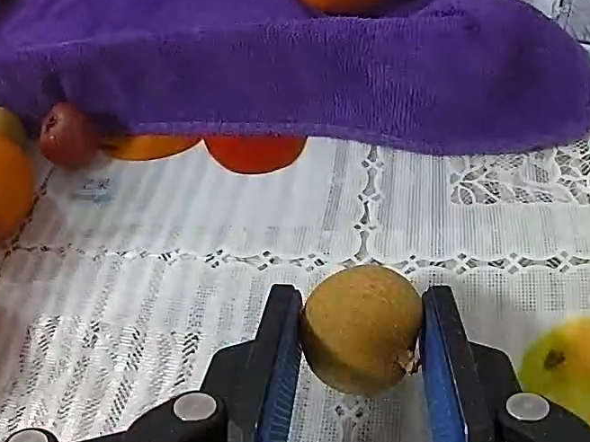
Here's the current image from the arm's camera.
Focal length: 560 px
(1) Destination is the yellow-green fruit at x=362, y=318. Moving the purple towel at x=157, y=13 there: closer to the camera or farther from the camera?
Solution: closer
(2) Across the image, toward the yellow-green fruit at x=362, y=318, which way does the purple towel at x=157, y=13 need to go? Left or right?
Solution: right
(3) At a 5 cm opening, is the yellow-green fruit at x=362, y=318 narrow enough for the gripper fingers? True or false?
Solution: true
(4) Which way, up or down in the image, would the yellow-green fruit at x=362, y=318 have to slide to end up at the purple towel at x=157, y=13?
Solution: up
